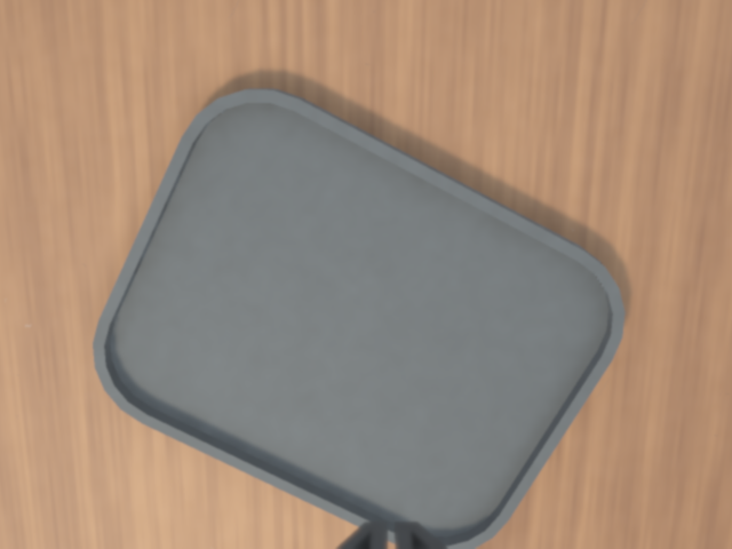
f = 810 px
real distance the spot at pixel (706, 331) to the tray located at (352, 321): 0.148 m
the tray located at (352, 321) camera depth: 0.340 m
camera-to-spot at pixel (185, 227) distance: 0.333 m
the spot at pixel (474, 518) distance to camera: 0.362 m
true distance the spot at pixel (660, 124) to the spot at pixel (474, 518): 0.187 m
